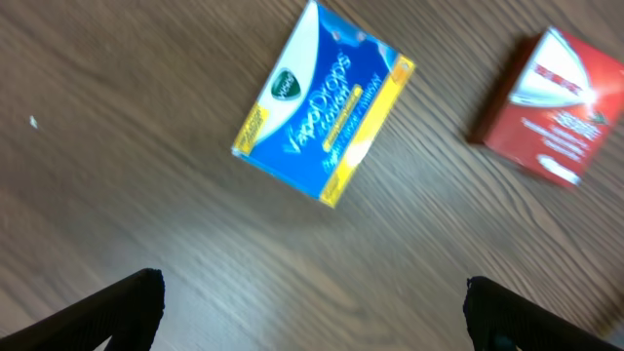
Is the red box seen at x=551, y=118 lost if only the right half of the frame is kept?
no
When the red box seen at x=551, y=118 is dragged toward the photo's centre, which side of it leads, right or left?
left
